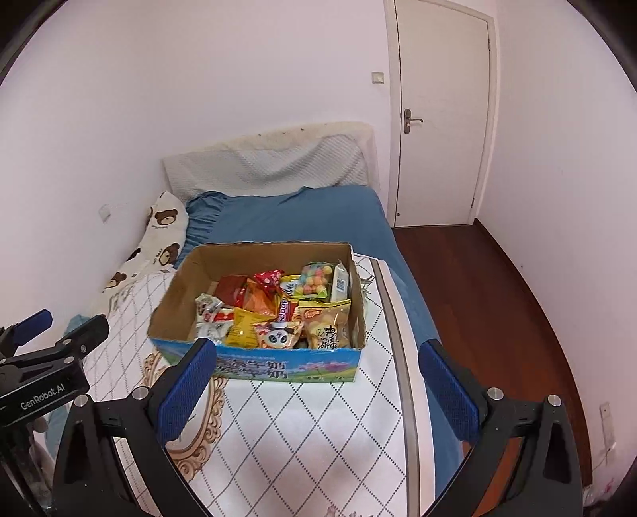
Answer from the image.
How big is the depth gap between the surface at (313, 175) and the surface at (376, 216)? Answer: around 0.8 feet
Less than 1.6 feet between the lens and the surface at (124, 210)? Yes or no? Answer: no
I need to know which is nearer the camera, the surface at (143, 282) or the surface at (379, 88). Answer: the surface at (143, 282)
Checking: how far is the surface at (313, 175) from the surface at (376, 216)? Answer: around 1.8 feet
